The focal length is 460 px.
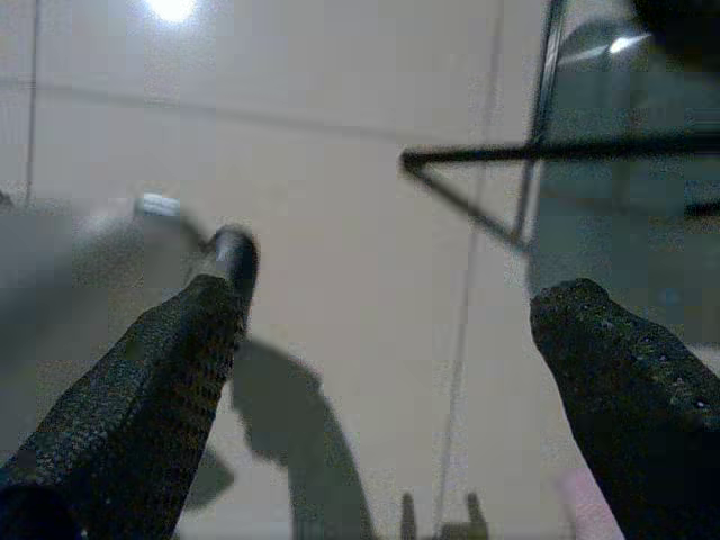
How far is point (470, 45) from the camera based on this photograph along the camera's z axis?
593mm

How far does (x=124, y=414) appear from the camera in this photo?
61 mm

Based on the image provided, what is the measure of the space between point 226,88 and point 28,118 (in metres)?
0.248

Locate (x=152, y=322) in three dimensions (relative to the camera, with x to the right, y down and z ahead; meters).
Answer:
(-0.036, 0.010, 0.078)

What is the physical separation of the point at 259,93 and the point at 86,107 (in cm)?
21.8

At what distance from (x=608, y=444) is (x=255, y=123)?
589mm

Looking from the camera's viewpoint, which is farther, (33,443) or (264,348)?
(264,348)

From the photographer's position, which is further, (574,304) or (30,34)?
(30,34)

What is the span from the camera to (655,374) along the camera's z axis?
0.066 meters

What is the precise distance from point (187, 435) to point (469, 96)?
24.01 inches

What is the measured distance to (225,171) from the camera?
0.597 meters

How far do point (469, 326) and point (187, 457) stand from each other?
1.979 feet

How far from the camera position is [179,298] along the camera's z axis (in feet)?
0.291

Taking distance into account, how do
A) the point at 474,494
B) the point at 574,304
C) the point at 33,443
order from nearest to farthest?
the point at 33,443 → the point at 574,304 → the point at 474,494

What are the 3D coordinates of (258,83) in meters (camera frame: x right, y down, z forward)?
(-0.132, -0.234, 0.589)

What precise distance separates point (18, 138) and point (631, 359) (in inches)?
27.87

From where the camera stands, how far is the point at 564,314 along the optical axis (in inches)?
3.51

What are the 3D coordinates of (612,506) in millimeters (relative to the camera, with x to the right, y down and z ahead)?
(42, 40, 75)

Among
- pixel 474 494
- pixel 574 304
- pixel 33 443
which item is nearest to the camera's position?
pixel 33 443

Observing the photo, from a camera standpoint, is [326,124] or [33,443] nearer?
[33,443]

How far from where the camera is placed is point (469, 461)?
669 mm

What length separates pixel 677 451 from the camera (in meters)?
0.062

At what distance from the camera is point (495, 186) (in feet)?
2.039
